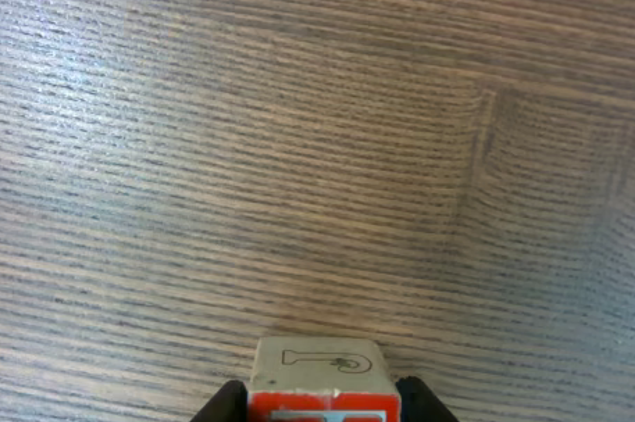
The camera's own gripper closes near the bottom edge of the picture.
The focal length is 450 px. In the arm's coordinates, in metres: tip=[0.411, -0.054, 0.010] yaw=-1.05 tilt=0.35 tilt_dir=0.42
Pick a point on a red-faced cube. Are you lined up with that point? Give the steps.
Red-faced cube: pixel (325, 400)
Spot straight below the gripper: (320, 403)
Gap right in the picture ≈ 0.001 m
Gap up in the picture ≈ 0.008 m
Picture right, in the arm's axes = (cos(yaw), sin(yaw)) = (cos(-1.05), sin(-1.05)) = (0.498, -0.867)
Picture up, in the arm's axes = (-sin(yaw), cos(yaw)) = (0.867, 0.498)
Move = gap right × picture right + gap up × picture up = 0.001 × (0.498, -0.867) + 0.008 × (0.867, 0.498) = (0.007, 0.003) m
Target = tip + move = (0.411, -0.054) + (0.007, 0.003) = (0.418, -0.051) m
Distance to move = √(0.007² + 0.003²) = 0.008 m
Lined up (within 0.02 m)? 0.008 < 0.02, so yes
